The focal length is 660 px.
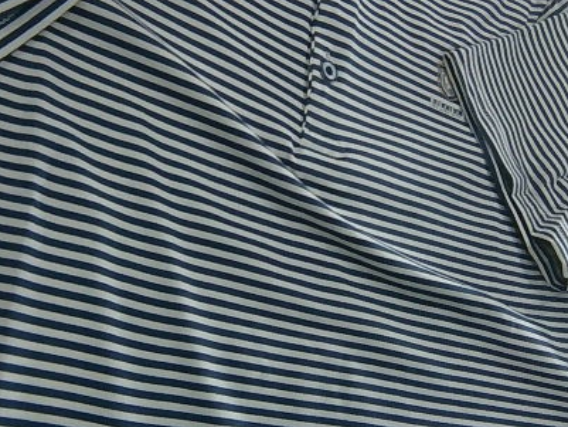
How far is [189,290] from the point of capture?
28.2 centimetres

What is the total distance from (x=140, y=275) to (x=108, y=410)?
0.179 feet

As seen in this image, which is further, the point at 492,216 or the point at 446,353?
the point at 492,216

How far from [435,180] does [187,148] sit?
0.156 meters

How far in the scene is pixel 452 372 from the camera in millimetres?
358

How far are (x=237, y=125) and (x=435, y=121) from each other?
5.55 inches

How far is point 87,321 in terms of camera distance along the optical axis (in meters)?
0.257

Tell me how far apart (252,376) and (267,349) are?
1.4 cm

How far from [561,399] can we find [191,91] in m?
0.289

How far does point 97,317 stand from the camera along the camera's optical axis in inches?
10.22

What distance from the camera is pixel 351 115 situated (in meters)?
0.351

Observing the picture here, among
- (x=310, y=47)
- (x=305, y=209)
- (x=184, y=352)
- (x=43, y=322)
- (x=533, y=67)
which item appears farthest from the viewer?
(x=533, y=67)

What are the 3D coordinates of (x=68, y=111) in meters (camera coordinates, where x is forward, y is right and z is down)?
(0.271, -0.088, -0.042)

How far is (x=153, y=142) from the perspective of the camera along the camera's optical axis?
0.287 metres

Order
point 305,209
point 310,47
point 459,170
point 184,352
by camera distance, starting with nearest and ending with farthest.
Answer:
point 184,352 < point 305,209 < point 310,47 < point 459,170

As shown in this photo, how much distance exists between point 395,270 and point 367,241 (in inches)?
0.96

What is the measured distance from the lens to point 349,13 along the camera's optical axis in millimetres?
359

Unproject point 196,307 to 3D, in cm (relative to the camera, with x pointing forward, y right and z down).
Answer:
(28.3, -3.8, 4.0)

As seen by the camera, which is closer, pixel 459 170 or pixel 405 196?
pixel 405 196

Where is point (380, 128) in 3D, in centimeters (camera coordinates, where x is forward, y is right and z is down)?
(36.3, 5.3, -4.7)

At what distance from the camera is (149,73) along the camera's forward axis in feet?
0.953

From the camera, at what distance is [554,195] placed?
0.426 metres

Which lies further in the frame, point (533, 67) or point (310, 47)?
point (533, 67)
